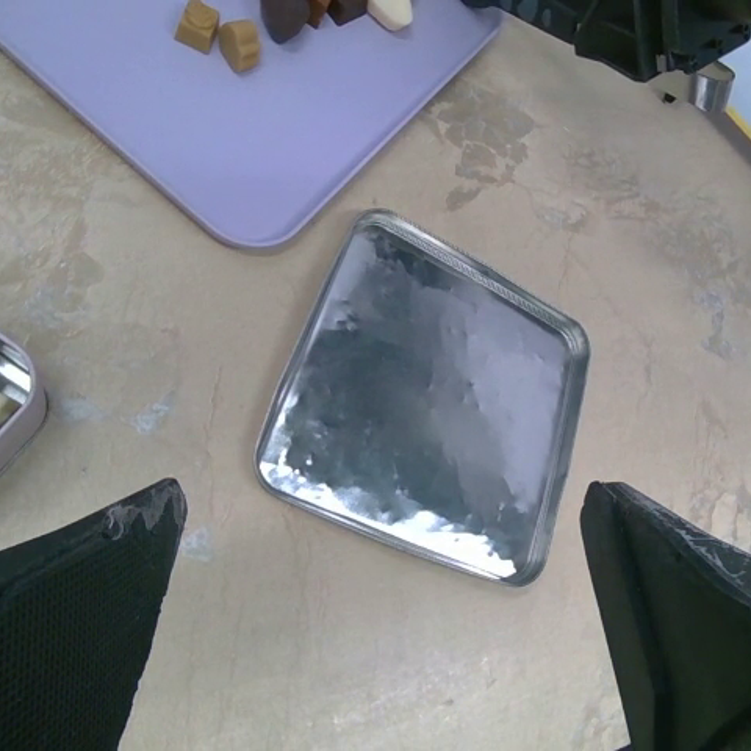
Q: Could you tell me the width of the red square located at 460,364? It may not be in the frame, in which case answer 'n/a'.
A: n/a
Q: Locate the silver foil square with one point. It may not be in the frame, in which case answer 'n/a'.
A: 424,399
